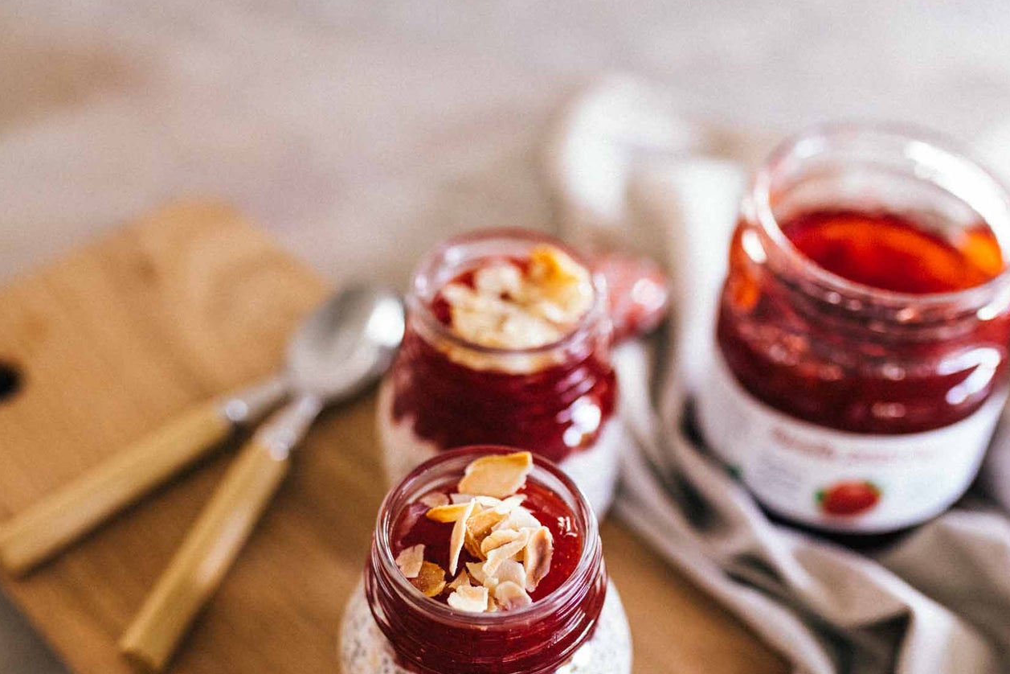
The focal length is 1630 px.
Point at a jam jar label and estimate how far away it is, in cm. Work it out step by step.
Position in the image: (842, 462)
Endpoints: (704, 436), (972, 479)
Size in the image = √((972 − 704)² + (479 − 436)²) = 271 px
Real size ≈ 7.2 cm
Distance = focal length × real size / size in the image = 1630 × 7.2 / 271 = 43.3 cm
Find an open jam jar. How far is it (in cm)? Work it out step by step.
Position in the image: (867, 329)
Endpoints: (823, 529), (905, 135)
Size in the image = √((905 − 823)² + (529 − 135)²) = 402 px
Real size ≈ 10.5 cm
Distance = focal length × real size / size in the image = 1630 × 10.5 / 402 = 42.6 cm
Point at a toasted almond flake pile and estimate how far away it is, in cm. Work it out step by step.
Position in the image: (485, 540)
Endpoints: (460, 610), (514, 452)
Size in the image = √((514 − 460)² + (610 − 452)²) = 167 px
Real size ≈ 3.6 cm
Distance = focal length × real size / size in the image = 1630 × 3.6 / 167 = 35.1 cm
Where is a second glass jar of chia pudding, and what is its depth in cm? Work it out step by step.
Position in the image: (505, 359)
Endpoints: (436, 249), (601, 513)
Size in the image = √((601 − 436)² + (513 − 249)²) = 311 px
Real size ≈ 7.9 cm
Distance = focal length × real size / size in the image = 1630 × 7.9 / 311 = 41.4 cm
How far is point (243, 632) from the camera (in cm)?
43.0
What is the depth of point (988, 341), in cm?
41.7
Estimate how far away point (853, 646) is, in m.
0.440
